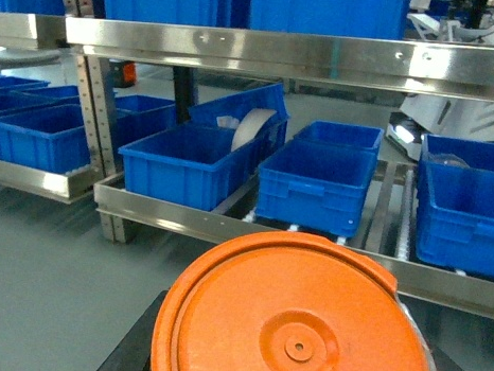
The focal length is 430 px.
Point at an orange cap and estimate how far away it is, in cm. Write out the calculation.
Location: (288, 347)
Edge pixels: (153, 340), (420, 340)
Size in the image = 420 - 153 = 267 px
Physical size ≈ 4.1 cm
Depth = focal length * physical size / size in the image = 430 * 4.1 / 267 = 6.6 cm
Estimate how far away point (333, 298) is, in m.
0.07
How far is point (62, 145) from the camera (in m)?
1.62
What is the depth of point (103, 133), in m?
1.58
